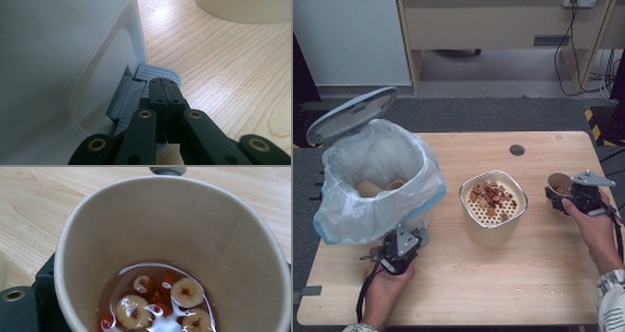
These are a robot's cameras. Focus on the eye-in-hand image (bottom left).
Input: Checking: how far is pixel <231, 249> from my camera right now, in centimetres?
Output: Roughly 9.7 cm
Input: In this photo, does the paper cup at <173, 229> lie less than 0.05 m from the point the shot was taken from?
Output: No
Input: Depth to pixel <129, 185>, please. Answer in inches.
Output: Roughly 3.7 in
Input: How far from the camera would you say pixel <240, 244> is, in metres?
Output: Roughly 0.092 m
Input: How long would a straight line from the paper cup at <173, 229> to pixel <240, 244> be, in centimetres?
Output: Roughly 3.7 cm
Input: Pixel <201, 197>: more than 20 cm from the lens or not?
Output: No
